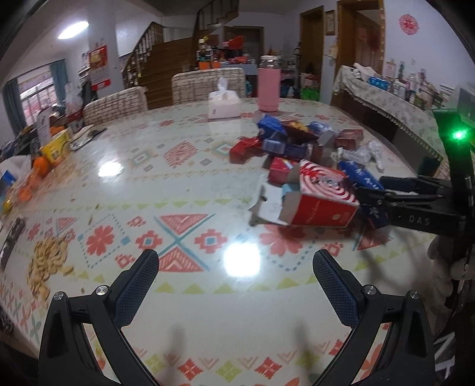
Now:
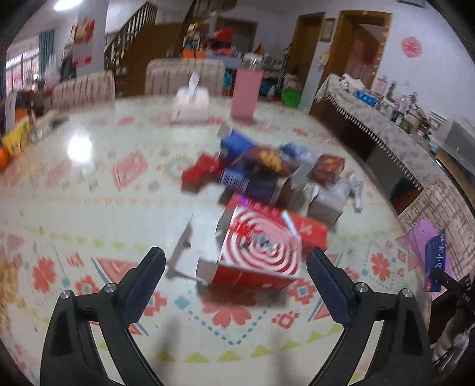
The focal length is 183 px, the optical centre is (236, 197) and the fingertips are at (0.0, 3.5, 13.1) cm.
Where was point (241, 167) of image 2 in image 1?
[277, 138]
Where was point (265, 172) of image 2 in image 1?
[296, 139]
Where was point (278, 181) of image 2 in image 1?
[308, 145]
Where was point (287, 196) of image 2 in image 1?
[317, 154]
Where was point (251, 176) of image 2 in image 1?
[286, 142]
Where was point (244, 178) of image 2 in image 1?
[281, 144]
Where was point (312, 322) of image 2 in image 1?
[356, 251]
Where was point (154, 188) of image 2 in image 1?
[206, 163]
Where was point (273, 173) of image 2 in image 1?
[303, 137]
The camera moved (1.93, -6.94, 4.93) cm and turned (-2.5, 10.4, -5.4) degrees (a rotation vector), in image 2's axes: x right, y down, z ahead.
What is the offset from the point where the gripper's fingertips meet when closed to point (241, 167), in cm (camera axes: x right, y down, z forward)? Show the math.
Match in image 1: (277, 138)
Lens distortion: small
Without the rotation = (277, 138) rotated by (2.5, -10.4, 5.4) degrees = (249, 133)
Shift in y = 133 - 167 = -34 px
Pixels from centre = 133 - 197 = -64 px
Depth = (focal length * move down - pixels from centre * move ahead) / shift = (183 * (-6.94) - (-64) * 4.93) / (-34) = (-1270.02 - (-315.52)) / (-34) = -954.5 / (-34) = 28.1 cm
Right of the camera: about 0.7 cm
Down from the camera: about -4.8 cm
From the fingertips = (right, down, depth) - fingertips = (0.7, -4.8, 28.1) - (0.0, 3.5, 13.1) = (0.7, -8.3, 15.0) cm
Between the fingers? no
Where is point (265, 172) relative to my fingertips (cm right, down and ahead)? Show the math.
Match in image 1: (296, 139)
Lens distortion: too large to triangulate
Depth: about 23.4 cm
Right of the camera = (x - centre x) * depth / focal length = (265 - 236) * 23.4 / 183 = 3.7 cm
Down from the camera = (y - centre y) * depth / focal length = (172 - 197) * 23.4 / 183 = -3.2 cm
From the fingertips = (right, down, depth) - fingertips = (3.7, -3.2, 23.4) - (0.0, 3.5, 13.1) = (3.7, -6.7, 10.3) cm
Between the fingers? no
